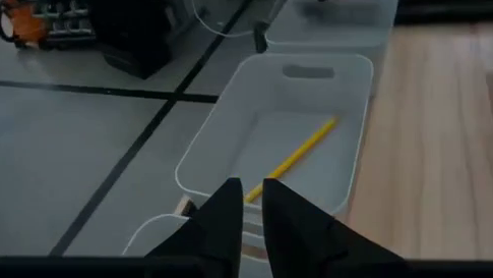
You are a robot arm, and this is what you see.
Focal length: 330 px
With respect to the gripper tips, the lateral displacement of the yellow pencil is 104 millimetres right.
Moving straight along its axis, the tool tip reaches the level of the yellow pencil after 256 millimetres.
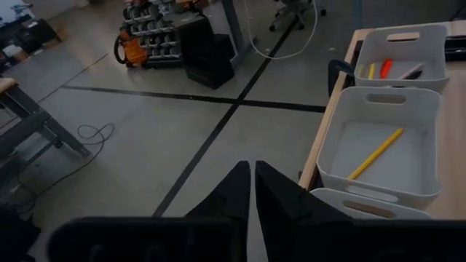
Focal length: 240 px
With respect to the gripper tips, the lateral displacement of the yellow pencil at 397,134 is 266 millimetres right.
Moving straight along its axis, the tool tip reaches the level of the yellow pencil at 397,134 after 278 millimetres.
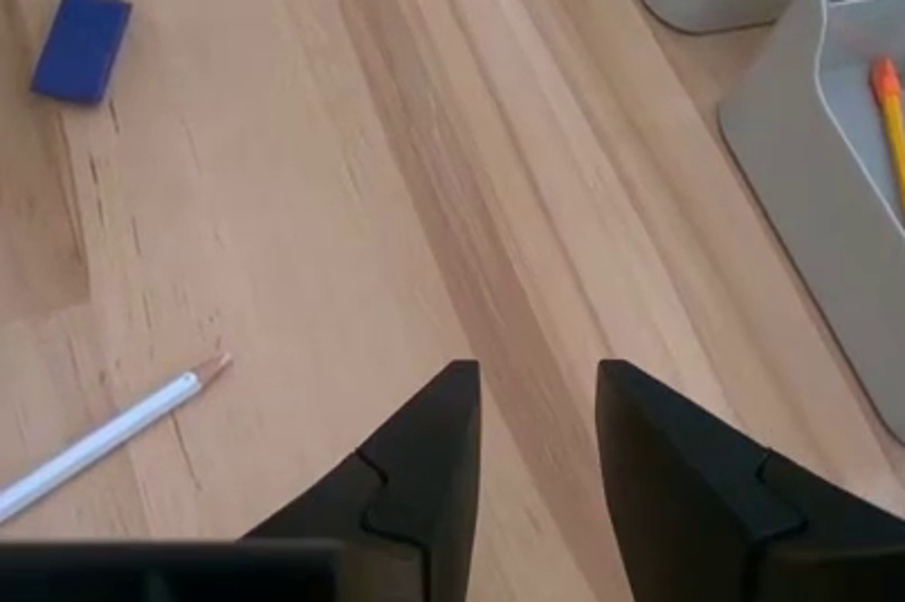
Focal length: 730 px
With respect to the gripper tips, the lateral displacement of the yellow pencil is 188 millimetres right.
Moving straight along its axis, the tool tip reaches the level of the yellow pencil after 272 millimetres.
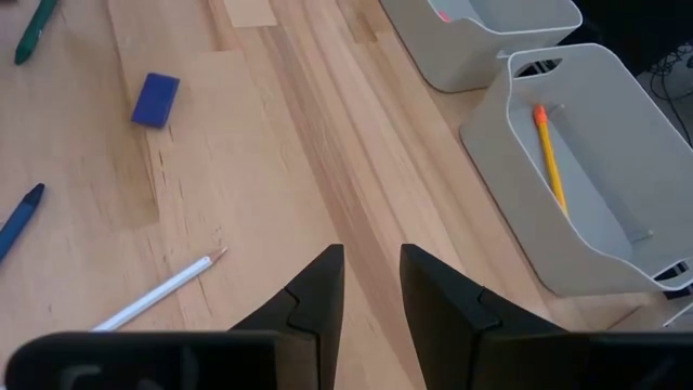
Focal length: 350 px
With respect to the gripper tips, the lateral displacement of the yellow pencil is 192 millimetres right.
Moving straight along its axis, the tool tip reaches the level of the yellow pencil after 272 millimetres.
